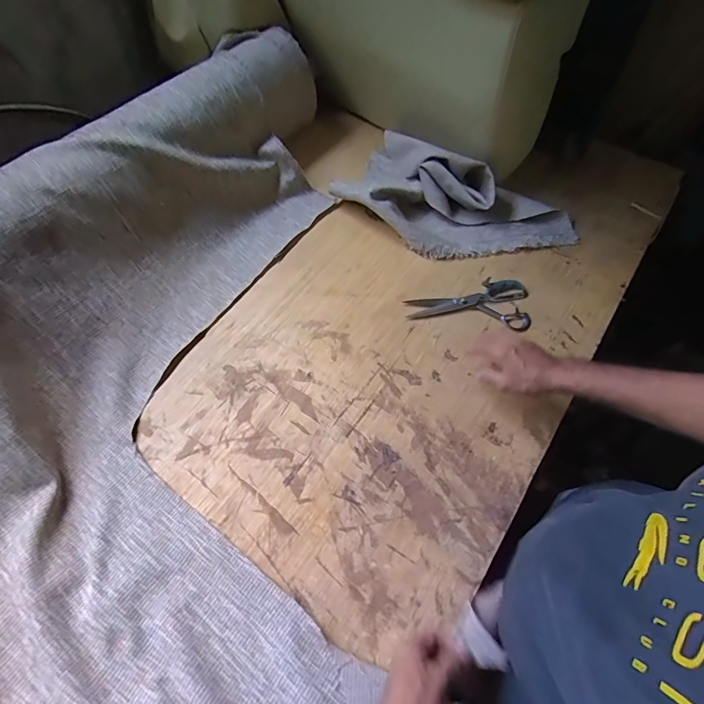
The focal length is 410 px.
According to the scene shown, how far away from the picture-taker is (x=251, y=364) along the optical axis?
74.8cm

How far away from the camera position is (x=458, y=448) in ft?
2.219

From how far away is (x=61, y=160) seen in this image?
0.684 m

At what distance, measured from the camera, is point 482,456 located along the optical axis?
0.670 metres

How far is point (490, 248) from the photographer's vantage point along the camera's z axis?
2.817 feet

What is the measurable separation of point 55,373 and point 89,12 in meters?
0.849

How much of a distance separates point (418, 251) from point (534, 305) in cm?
25.6

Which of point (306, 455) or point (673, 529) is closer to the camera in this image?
point (673, 529)

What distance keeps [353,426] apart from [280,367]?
0.566 ft

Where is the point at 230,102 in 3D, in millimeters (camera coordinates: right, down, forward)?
(-247, -507, 825)

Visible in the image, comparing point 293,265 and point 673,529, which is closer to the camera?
point 673,529

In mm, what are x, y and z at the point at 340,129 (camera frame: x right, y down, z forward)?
(-29, -563, 1029)

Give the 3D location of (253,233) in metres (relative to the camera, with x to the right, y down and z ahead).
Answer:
(-0.215, -0.259, 0.890)

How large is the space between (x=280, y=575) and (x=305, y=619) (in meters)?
0.067

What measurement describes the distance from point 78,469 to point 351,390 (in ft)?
1.514

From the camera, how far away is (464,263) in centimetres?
85.1

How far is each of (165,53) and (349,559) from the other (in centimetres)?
121.6

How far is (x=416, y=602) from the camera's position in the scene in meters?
0.575

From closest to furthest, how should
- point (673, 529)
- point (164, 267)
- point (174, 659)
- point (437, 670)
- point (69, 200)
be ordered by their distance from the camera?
point (673, 529)
point (437, 670)
point (174, 659)
point (69, 200)
point (164, 267)

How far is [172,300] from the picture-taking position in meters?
0.801

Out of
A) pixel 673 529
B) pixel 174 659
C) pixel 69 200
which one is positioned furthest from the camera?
pixel 69 200

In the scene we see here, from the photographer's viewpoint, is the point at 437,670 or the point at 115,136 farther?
the point at 115,136

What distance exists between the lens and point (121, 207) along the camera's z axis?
74.3cm
